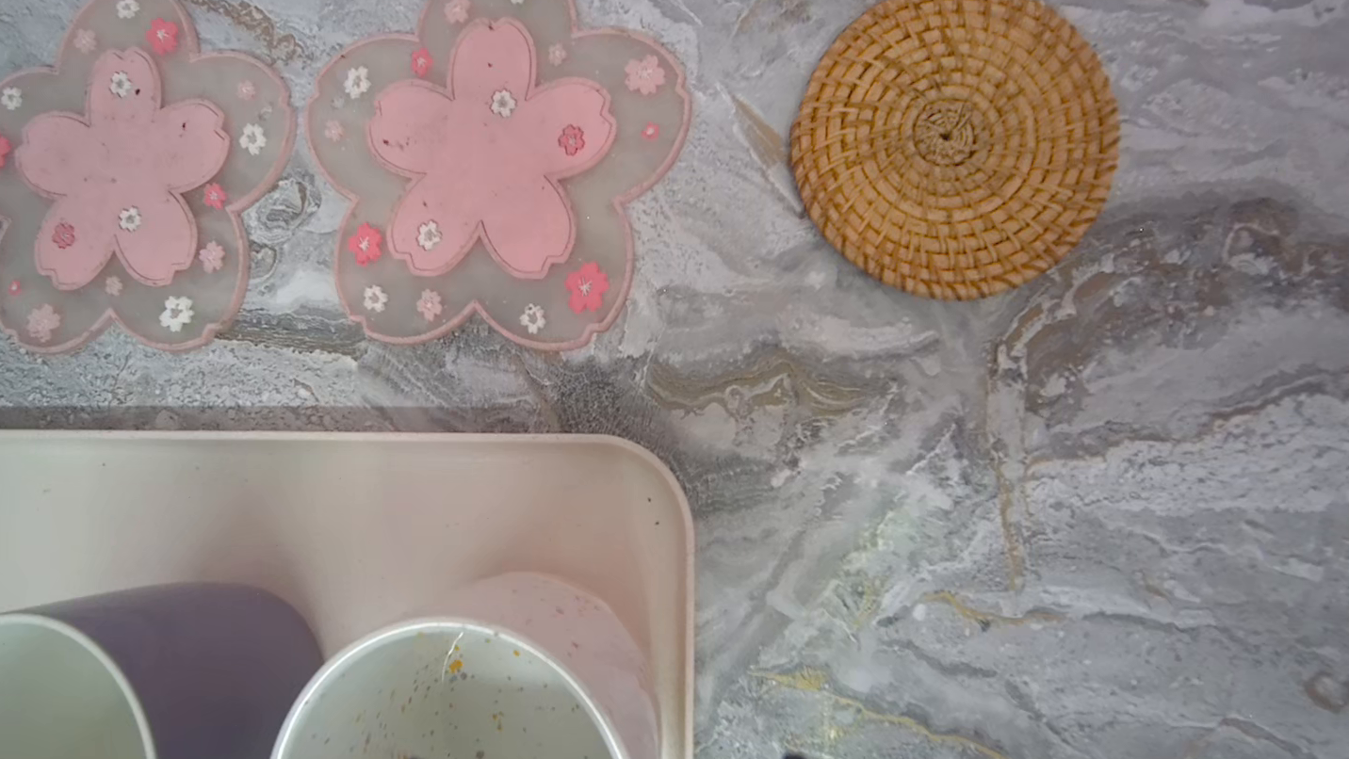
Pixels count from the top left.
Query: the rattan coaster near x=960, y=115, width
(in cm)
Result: 10.7 centimetres.
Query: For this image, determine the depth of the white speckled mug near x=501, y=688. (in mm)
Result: 229 millimetres.
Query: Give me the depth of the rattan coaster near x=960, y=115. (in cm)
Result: 22.7 centimetres.
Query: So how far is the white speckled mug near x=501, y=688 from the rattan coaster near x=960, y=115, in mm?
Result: 252 millimetres.
